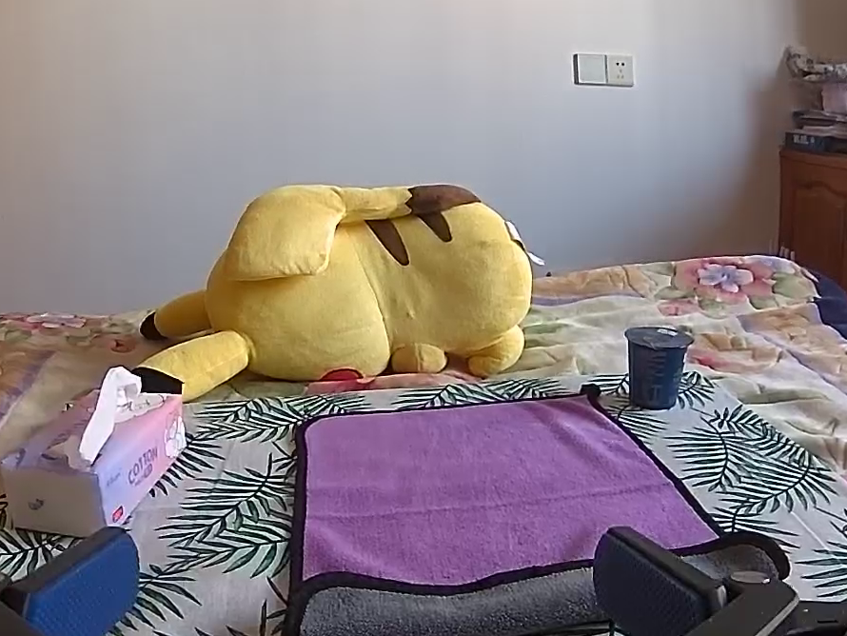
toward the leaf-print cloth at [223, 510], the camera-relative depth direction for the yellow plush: closer
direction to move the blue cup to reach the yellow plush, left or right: left
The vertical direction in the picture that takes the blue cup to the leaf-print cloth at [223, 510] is down.
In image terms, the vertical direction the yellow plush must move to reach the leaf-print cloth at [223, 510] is down.
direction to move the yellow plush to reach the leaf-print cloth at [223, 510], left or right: left
